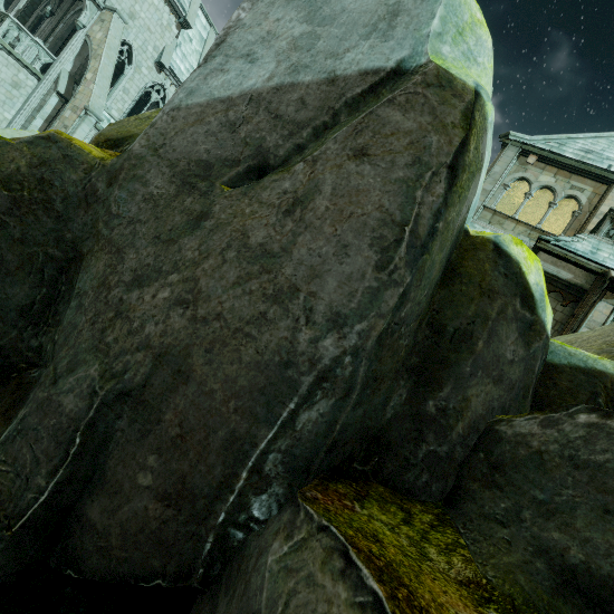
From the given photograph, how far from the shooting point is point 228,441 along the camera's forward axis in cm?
162

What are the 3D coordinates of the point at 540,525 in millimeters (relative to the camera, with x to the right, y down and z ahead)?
(925, 865, 1332)

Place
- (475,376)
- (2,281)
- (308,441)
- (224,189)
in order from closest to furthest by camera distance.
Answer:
(308,441)
(475,376)
(224,189)
(2,281)

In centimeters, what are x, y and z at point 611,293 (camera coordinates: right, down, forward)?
(827, -36, 943)

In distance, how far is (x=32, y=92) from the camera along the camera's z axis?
22599mm

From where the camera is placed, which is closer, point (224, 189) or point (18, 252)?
point (224, 189)

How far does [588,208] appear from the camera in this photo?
14.0 metres

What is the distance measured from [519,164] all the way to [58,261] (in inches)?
703

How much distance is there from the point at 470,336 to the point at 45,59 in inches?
1181

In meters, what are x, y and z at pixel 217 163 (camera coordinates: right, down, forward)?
(-0.55, -0.87, 2.26)

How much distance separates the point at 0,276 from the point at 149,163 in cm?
115

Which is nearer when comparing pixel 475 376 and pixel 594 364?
pixel 475 376

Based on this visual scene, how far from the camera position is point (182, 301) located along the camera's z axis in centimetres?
182

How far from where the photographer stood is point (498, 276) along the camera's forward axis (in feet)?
7.34

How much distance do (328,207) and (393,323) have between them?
0.67m

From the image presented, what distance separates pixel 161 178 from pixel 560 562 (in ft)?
8.83

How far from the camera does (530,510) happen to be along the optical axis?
143 centimetres

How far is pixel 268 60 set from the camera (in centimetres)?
244

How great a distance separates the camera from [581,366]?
2.41 metres

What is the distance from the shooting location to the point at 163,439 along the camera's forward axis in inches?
67.2

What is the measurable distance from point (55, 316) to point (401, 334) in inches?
84.4

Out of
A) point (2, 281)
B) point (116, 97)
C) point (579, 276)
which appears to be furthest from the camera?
point (116, 97)

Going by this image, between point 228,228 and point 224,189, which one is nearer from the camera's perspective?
point 228,228
